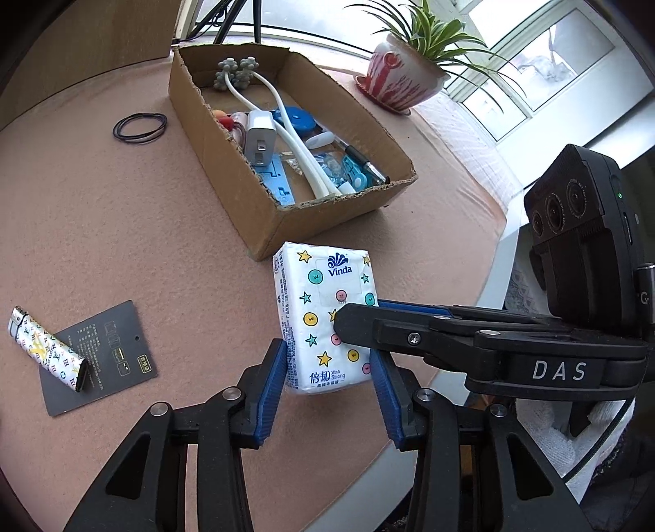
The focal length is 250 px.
Q: What's the depth of the spot at x=500, y=333 in this frame?
A: ~6.3 centimetres
Q: Tell me the distance from the camera to the spot at x=192, y=475.
A: ~10.0 centimetres
Q: Please report the distance between the lens and the spot at x=373, y=315.
A: ~10.8 centimetres
Q: Could you estimate how far the spot at x=456, y=420 is from the camera?
A: ~6.1 centimetres
Q: Give the depth of the spot at x=444, y=216 relative to the camera.
A: ~33.9 centimetres
Q: Please tell me the depth of the spot at x=312, y=358 as seen from the camera.
A: ~11.0 centimetres
Q: From this vantage point, how far off is the spot at x=284, y=408?
A: ~14.6 centimetres
